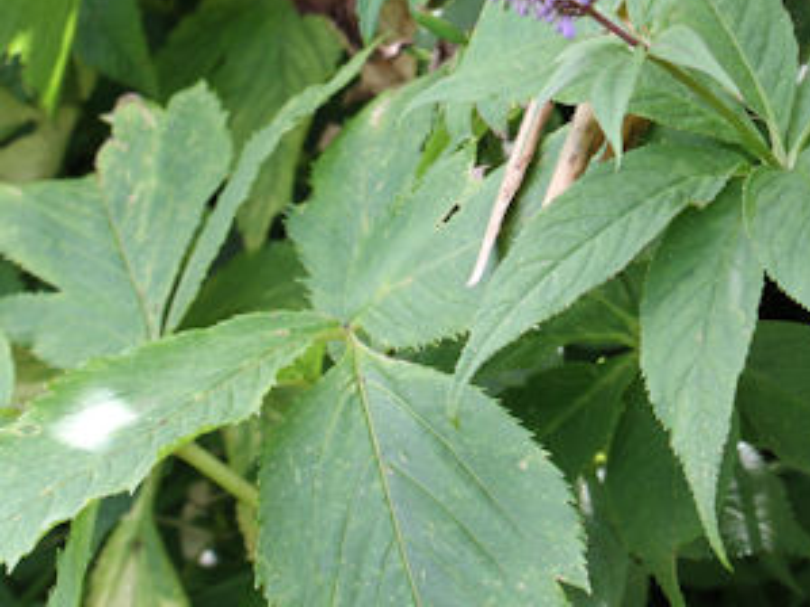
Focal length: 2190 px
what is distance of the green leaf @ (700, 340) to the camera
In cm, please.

Approximately 56.5 cm

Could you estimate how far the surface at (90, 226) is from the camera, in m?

Approximately 0.792 m

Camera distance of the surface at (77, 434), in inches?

Approximately 25.0 in

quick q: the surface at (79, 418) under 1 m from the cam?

Yes

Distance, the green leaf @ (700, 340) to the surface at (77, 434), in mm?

Approximately 195 mm

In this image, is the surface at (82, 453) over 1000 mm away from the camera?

No

